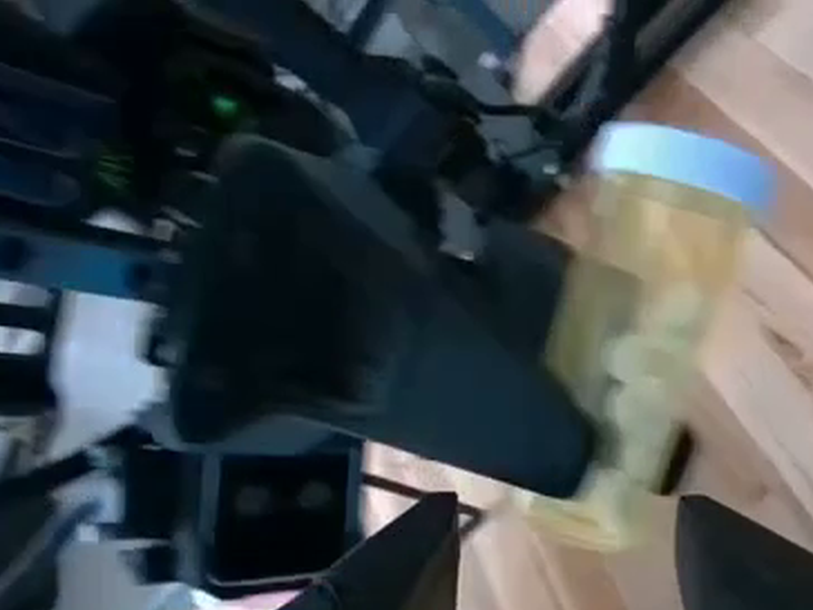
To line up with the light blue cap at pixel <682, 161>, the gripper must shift right.
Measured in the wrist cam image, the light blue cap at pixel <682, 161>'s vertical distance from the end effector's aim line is 53 mm up.
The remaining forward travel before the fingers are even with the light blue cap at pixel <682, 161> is 8 mm.
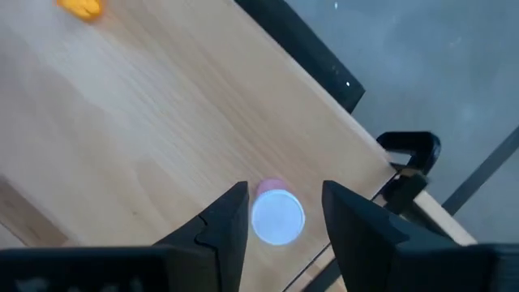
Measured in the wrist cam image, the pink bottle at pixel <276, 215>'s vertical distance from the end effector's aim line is 21 mm down.
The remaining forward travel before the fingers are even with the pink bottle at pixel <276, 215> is 13 mm.
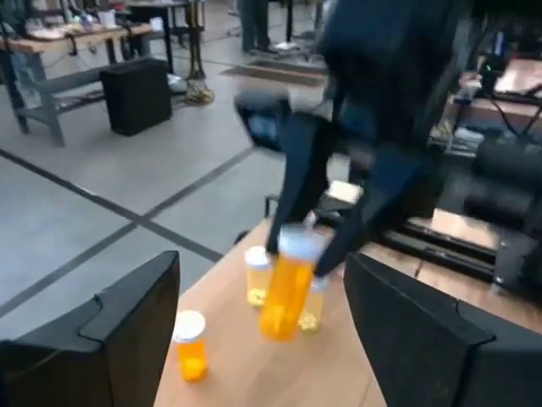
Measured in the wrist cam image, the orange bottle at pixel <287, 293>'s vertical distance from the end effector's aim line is 51 mm down.
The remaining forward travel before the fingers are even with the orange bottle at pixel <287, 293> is 65 mm.
